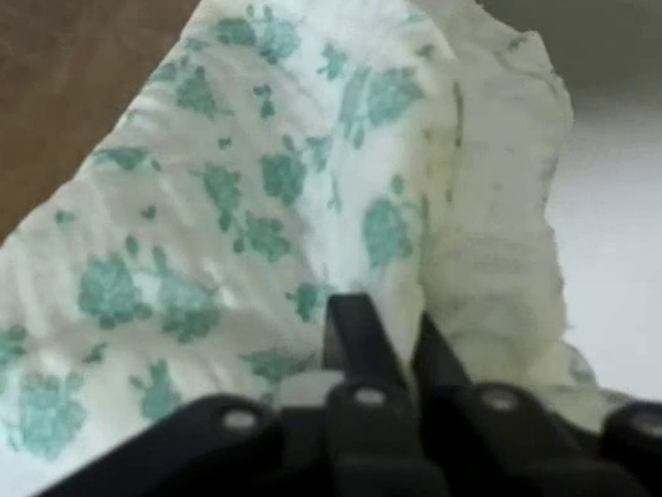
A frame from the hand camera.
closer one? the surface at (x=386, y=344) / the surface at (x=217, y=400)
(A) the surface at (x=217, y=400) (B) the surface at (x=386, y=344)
A
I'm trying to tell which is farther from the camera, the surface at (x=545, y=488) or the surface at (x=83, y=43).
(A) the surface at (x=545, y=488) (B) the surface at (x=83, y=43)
B
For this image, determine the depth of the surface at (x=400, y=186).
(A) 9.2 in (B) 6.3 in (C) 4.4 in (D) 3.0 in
B
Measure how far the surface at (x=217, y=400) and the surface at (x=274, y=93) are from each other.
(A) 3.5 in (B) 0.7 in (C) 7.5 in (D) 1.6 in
A
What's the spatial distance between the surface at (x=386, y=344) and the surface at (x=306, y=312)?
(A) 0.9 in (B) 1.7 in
A
